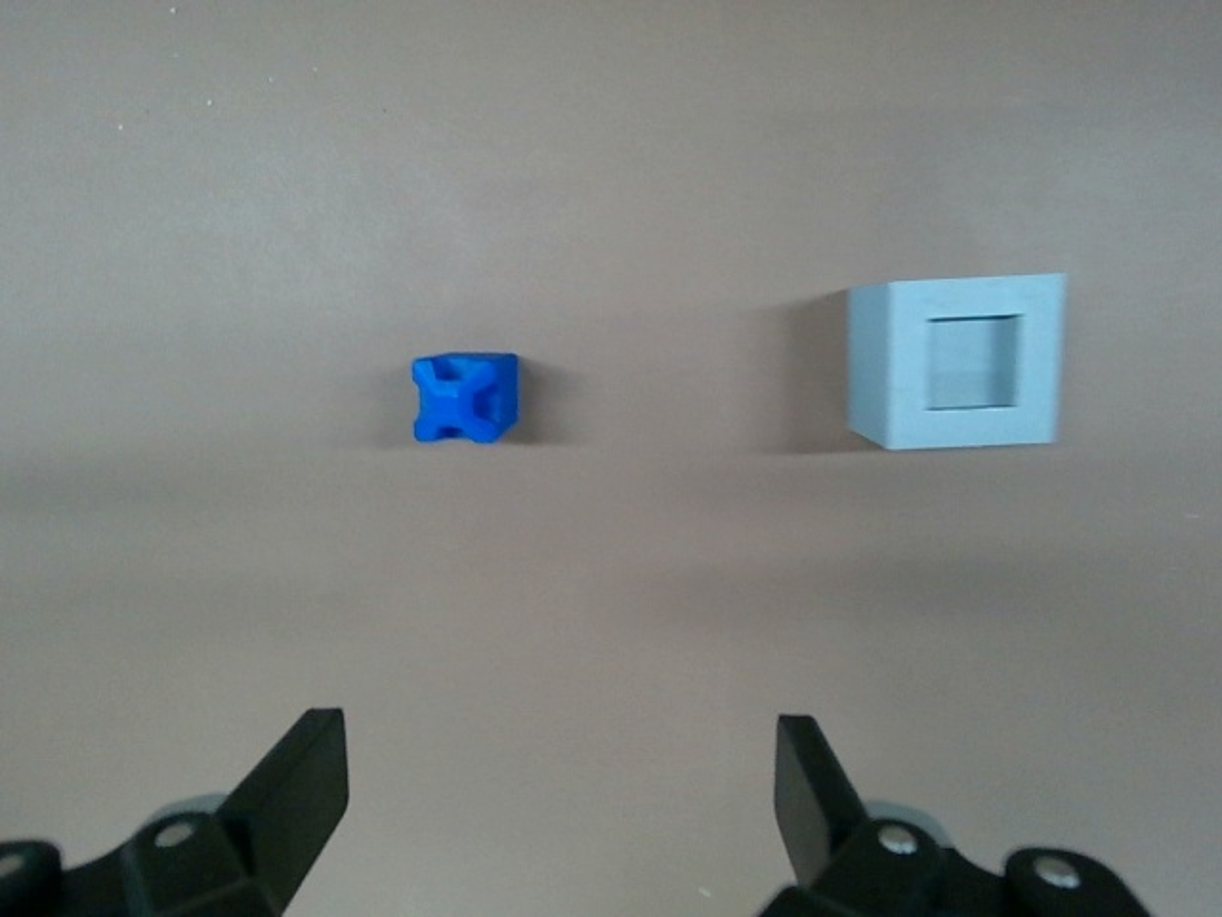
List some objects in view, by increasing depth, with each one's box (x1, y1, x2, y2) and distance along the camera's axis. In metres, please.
blue plastic cube: [412, 353, 519, 443], 0.395 m
light blue box: [848, 273, 1065, 449], 0.401 m

